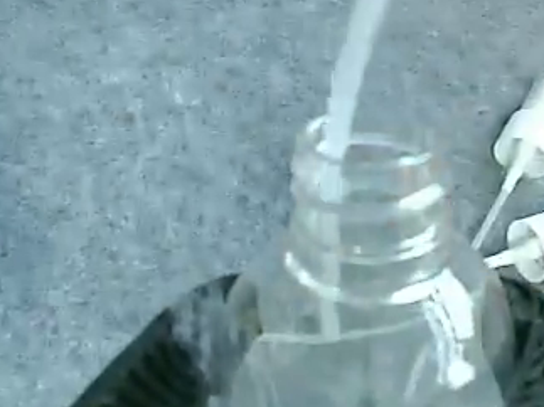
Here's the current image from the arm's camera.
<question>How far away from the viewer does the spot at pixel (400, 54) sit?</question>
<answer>About 0.317 metres.</answer>
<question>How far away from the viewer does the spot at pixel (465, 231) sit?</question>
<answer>About 0.275 metres.</answer>
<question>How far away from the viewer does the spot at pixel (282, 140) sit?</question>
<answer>About 0.292 metres.</answer>
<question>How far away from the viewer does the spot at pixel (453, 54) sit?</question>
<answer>About 0.319 metres.</answer>
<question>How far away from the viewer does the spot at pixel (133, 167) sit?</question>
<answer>About 0.283 metres.</answer>
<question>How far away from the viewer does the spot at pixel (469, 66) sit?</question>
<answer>About 0.315 metres.</answer>
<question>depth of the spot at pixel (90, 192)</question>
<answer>That's 0.277 metres.</answer>
